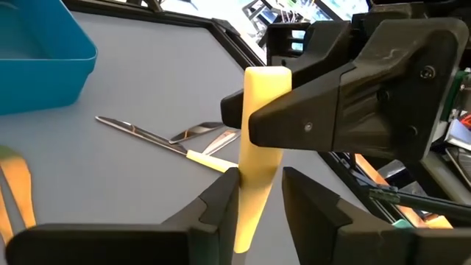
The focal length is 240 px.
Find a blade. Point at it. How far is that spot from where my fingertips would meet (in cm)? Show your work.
Where the fingertips would meet: at (259, 176), depth ≈ 11.0 cm
Blade: at (126, 127), depth ≈ 27.7 cm
Ahead = object depth - fingertip depth = 27.7 - 11.0 = 16.7 cm
Right of the fingertips ≈ -13.9 cm
Down from the fingertips ≈ -2.7 cm
Total distance = sqrt(ahead^2 + right^2 + down^2) = sqrt(16.7^2 + (-13.9)^2 + (-2.7)^2) = 21.9 cm
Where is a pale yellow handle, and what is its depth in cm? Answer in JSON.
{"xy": [215, 163], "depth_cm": 30.3}
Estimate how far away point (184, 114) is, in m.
0.344
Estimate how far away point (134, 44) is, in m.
0.384
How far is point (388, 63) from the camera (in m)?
0.090
